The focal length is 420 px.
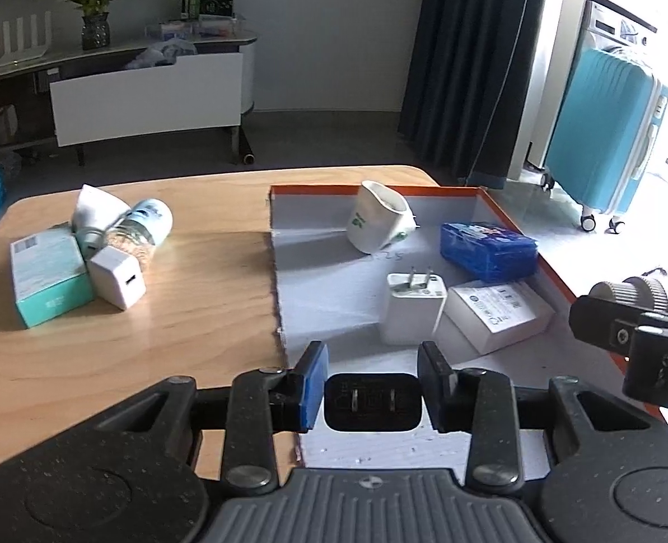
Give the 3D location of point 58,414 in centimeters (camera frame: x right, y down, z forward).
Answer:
(-17.8, 9.1, 21.5)

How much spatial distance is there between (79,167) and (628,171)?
1.80 meters

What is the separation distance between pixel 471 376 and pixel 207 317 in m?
0.23

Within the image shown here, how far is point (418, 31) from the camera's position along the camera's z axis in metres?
1.36

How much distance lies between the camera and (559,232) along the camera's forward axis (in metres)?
1.17

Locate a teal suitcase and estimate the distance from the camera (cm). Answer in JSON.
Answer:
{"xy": [606, 137], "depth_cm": 103.6}

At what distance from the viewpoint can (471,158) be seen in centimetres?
119.2

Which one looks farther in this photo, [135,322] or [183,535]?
[135,322]

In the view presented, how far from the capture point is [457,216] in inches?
16.29

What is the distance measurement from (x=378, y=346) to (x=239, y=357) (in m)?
0.10

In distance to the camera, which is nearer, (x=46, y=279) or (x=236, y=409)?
(x=236, y=409)

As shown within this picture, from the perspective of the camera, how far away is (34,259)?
0.931 ft

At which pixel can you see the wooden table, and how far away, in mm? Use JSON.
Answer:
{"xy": [180, 322], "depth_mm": 291}

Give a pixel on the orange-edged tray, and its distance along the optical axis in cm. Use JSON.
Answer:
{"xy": [320, 288], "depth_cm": 32.9}

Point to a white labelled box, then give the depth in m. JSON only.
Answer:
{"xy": [499, 314], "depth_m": 0.284}

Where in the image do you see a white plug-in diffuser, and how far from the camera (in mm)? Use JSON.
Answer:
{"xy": [376, 224], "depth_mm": 342}

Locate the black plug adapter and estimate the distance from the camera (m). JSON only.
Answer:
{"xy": [373, 403], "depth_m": 0.128}

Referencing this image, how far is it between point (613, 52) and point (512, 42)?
0.69 metres

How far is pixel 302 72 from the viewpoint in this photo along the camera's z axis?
1.46 meters

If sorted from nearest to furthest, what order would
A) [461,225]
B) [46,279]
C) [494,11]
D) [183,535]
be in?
1. [183,535]
2. [46,279]
3. [461,225]
4. [494,11]

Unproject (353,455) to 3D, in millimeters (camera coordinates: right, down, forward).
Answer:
(9, 103, 219)

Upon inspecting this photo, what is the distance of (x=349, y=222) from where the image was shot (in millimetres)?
368

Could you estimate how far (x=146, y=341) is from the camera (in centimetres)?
27.3
